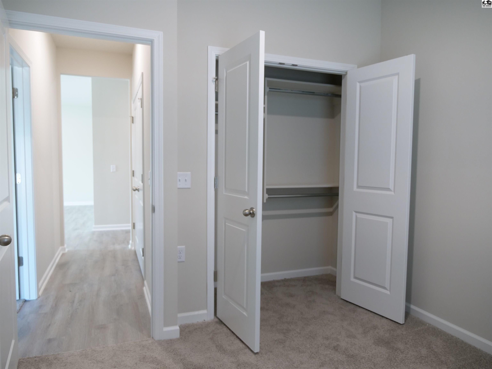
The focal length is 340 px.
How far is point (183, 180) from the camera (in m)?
2.511
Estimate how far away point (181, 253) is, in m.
2.542
